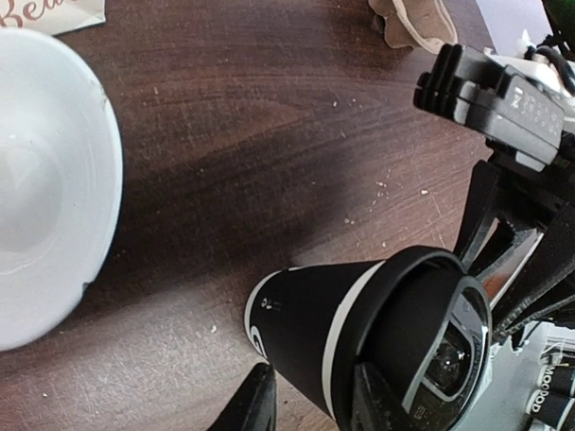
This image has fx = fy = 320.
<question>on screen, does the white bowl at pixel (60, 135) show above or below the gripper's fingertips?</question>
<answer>above</answer>
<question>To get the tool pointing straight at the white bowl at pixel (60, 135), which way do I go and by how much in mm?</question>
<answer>112 mm left, 74 mm up</answer>
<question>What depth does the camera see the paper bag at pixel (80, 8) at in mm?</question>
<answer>118 mm</answer>
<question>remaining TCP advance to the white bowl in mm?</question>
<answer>48 mm</answer>
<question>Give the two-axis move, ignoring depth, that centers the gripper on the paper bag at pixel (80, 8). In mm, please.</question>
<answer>128 mm left, 141 mm up</answer>
